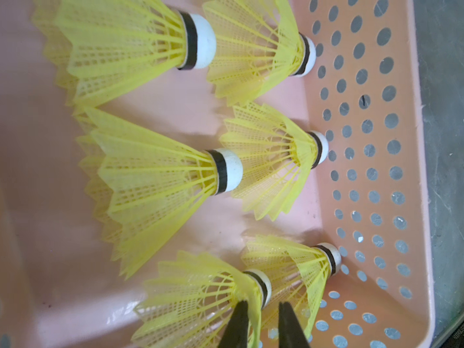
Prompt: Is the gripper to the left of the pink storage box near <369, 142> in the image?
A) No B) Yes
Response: B)

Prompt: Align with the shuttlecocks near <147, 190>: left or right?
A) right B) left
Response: B)

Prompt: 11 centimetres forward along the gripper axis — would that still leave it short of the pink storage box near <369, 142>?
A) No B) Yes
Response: A)

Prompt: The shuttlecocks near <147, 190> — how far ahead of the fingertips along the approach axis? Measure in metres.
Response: 0.021 metres

